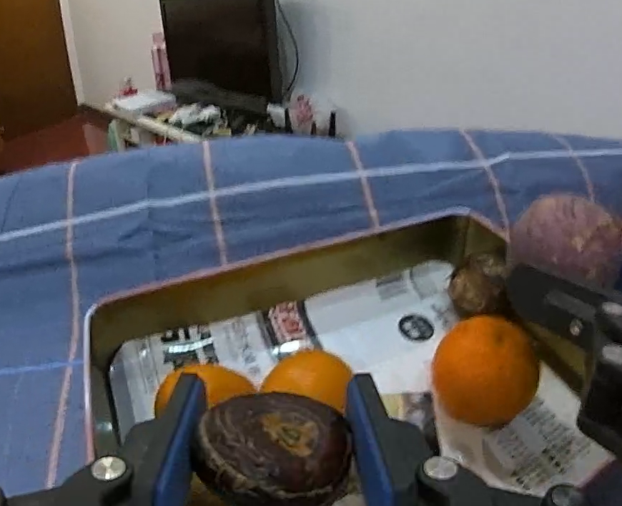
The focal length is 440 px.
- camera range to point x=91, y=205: 24 centimetres.
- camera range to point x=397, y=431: 9 centimetres.
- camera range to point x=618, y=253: 13 centimetres.
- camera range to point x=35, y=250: 22 centimetres.
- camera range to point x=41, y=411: 17 centimetres.
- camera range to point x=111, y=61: 283 centimetres.
